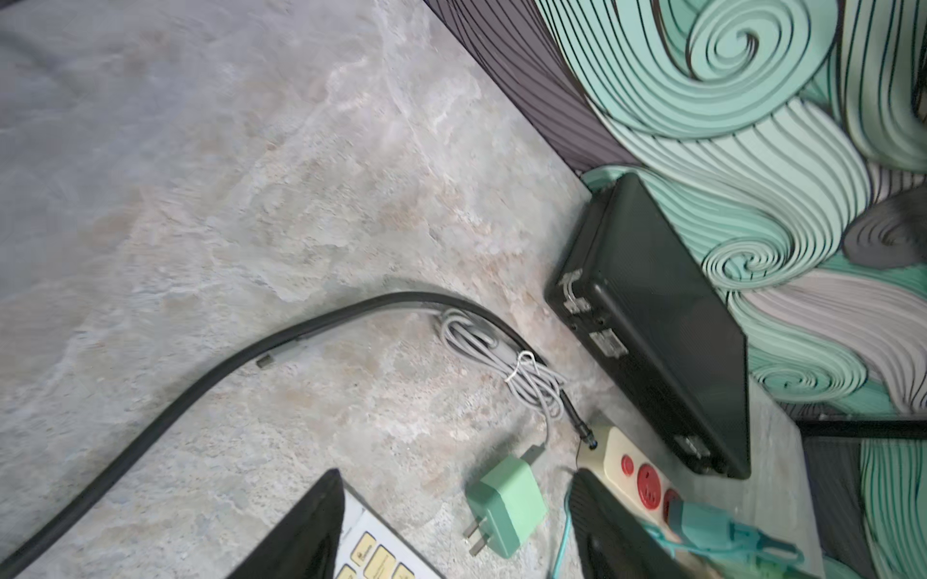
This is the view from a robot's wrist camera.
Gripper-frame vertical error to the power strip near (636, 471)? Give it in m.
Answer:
0.185 meters down.
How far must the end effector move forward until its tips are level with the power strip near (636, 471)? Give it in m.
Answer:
0.138 meters.
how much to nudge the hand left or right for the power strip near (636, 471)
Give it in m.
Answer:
0.167 meters to the right.
